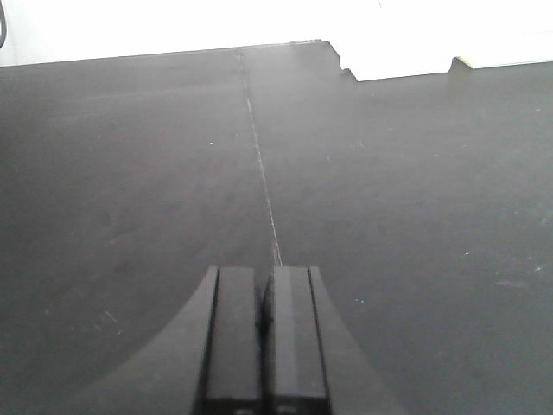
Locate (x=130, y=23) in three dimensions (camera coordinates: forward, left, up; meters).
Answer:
(0.723, 0.228, 0.278)

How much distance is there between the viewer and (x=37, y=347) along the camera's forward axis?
263 mm

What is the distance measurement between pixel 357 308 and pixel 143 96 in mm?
452

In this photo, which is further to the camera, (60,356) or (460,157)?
(460,157)

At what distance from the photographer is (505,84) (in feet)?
1.83

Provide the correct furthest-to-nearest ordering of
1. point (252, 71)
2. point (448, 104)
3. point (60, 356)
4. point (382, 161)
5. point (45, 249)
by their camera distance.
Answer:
1. point (252, 71)
2. point (448, 104)
3. point (382, 161)
4. point (45, 249)
5. point (60, 356)

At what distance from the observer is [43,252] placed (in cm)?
33.7

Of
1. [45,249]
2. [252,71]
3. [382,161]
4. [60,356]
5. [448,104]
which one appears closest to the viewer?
[60,356]

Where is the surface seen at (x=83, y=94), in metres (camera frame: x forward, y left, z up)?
(0.616, 0.263, 0.135)

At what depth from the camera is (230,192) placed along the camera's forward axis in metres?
0.39

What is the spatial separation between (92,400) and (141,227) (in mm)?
304

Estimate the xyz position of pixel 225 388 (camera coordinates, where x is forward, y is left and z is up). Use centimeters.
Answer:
(7.3, 0.7, -3.4)

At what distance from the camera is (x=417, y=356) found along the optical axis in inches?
9.65

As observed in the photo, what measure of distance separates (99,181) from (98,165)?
3.4 cm

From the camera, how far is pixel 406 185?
382 millimetres

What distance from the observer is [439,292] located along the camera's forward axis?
281mm

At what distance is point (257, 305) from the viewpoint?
0.10 metres

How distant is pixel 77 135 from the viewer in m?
0.51

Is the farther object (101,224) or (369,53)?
(369,53)

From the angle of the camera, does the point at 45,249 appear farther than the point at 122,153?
No

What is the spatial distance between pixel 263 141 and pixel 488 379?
1.016ft

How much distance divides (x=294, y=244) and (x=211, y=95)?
333 millimetres

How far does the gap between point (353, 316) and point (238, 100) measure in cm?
37.8
